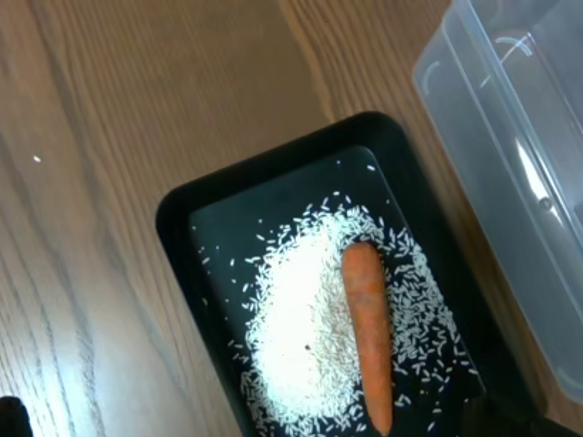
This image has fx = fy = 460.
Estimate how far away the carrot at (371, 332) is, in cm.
33.1
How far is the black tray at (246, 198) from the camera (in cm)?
34.0
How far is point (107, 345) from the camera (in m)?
0.338
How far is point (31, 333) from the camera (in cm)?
33.7
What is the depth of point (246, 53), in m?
0.372
